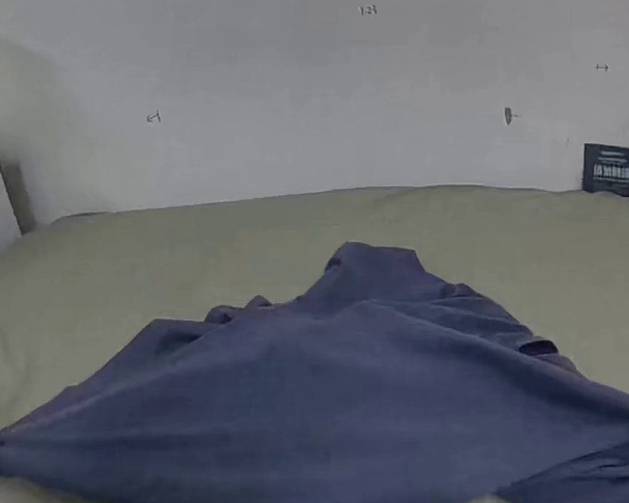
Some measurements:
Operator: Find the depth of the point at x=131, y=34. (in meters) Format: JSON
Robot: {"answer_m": 1.065}
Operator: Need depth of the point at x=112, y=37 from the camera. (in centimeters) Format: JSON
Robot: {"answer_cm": 107.5}
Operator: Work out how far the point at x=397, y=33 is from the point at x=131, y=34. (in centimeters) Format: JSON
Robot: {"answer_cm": 74.0}
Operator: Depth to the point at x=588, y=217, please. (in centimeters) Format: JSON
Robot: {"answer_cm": 74.2}
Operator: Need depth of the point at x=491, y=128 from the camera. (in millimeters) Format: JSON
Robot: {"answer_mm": 1016}
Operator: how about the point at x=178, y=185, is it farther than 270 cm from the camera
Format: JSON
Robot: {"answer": false}
